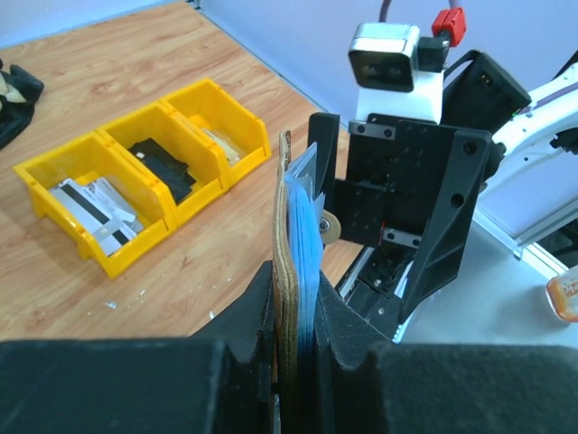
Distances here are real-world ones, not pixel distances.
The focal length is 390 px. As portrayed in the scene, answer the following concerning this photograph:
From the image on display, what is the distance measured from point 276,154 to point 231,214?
18.8 cm

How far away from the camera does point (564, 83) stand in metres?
0.42

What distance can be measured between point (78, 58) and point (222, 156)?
363 millimetres

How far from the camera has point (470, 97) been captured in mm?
305

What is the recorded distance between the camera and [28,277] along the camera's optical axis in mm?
501

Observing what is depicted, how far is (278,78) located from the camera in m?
0.93

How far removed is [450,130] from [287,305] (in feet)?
0.65

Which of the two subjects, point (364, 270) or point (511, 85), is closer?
point (511, 85)

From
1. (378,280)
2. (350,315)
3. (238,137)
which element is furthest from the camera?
(238,137)

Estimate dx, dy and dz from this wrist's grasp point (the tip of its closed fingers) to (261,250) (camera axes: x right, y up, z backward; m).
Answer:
(-0.048, -0.036, -0.499)

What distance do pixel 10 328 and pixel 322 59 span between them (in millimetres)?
813

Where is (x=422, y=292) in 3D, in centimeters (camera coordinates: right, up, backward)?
(8.1, -4.6, -23.3)

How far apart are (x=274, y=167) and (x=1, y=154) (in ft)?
1.43

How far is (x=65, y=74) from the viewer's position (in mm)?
702

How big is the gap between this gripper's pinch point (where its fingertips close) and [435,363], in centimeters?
11.7

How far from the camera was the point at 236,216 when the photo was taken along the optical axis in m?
0.67

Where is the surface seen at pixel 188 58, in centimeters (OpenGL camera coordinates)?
(-21.7, 34.2, -84.7)

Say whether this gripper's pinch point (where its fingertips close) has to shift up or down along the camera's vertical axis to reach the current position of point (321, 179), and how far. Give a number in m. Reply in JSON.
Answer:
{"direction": "up", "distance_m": 0.046}

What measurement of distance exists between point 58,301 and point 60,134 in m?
0.28

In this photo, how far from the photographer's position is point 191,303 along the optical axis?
55.8 centimetres

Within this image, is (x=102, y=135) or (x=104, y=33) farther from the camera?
(x=104, y=33)

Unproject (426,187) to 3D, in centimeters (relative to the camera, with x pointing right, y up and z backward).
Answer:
(9.6, 2.0, -26.9)

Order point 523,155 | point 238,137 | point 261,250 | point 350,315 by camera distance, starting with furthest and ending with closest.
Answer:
point 238,137 → point 261,250 → point 523,155 → point 350,315

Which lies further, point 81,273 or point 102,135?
point 102,135

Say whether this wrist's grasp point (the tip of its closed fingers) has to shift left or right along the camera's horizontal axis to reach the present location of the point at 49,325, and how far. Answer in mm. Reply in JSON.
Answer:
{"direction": "left", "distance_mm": 297}

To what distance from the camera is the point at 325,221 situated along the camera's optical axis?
0.28 meters

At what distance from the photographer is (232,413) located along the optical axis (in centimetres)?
4.2
